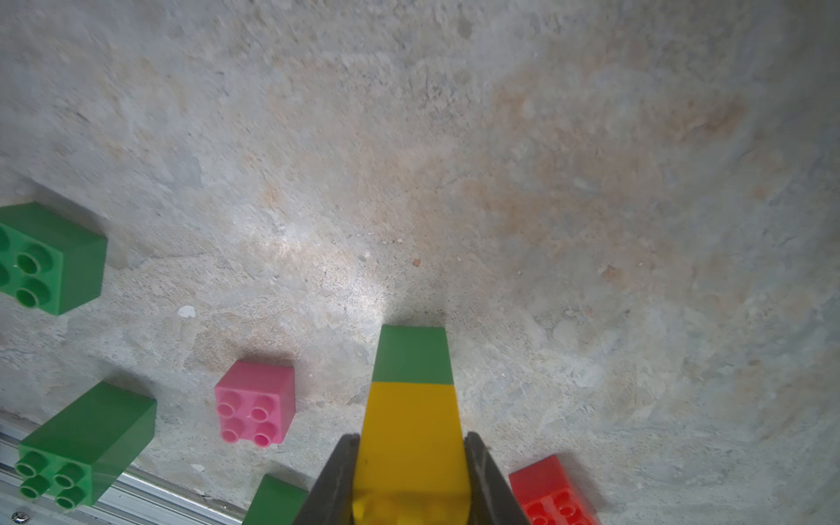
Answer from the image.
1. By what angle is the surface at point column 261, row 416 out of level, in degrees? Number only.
7
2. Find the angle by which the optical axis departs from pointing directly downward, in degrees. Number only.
22
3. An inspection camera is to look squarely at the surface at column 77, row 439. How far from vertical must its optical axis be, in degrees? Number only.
83
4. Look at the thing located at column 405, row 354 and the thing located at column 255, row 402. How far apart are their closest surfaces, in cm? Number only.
5
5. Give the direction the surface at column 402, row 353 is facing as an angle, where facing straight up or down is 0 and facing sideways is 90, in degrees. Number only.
87
